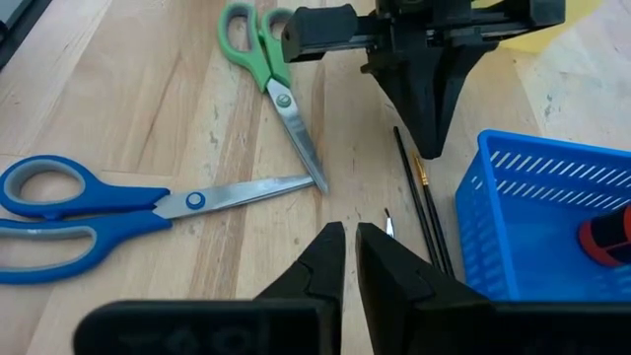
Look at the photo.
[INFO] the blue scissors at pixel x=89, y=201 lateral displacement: Left by 13.6 cm
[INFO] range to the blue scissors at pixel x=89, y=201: 17.5 cm
